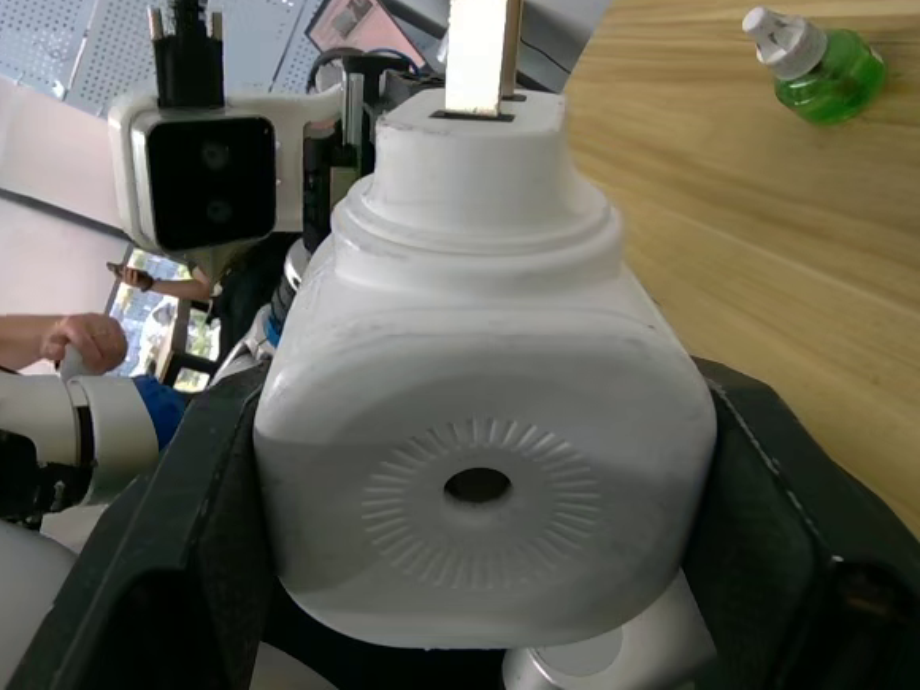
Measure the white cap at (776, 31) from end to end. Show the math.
Actual size ≈ 4.5 cm
Endpoints: (754, 8), (813, 68)
Size in the image = √((813 - 754)² + (68 - 8)²) = 84 px
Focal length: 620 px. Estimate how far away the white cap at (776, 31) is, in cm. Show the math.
Distance from the camera = focal length × actual size / size in the image = 620 × 4.5 / 84 = 33.2 cm
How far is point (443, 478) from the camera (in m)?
0.075
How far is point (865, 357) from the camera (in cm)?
27.6
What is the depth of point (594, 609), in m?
0.084
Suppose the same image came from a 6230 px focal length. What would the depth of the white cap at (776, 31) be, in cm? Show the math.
Distance from the camera = focal length × actual size / size in the image = 6230 × 4.5 / 84 = 333.8 cm
